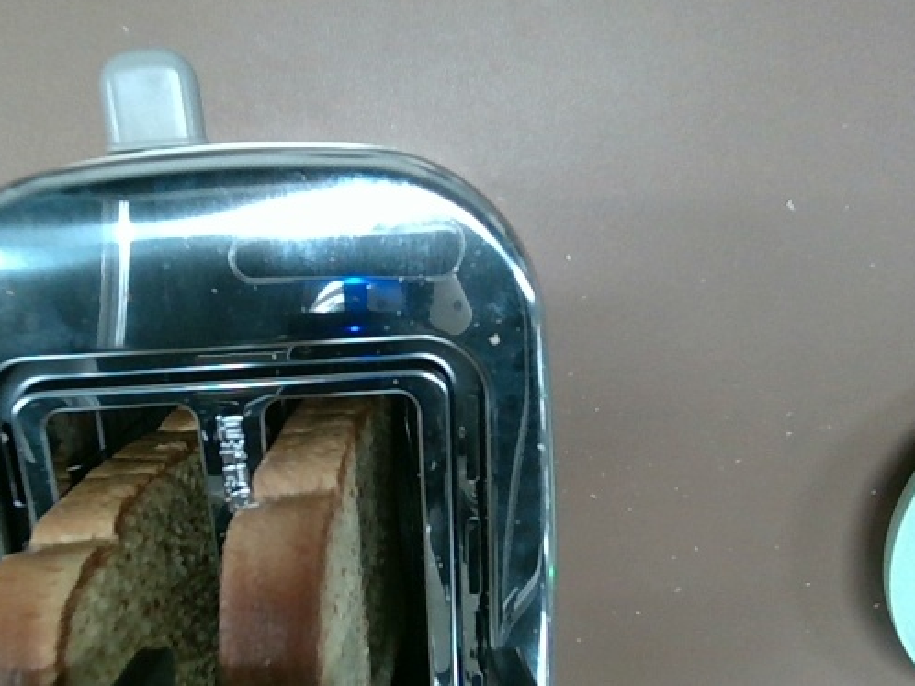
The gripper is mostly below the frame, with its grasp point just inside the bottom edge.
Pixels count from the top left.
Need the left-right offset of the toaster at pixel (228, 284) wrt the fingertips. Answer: Left: 2.1 centimetres
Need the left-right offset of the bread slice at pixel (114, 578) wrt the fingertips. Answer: Left: 4.9 centimetres
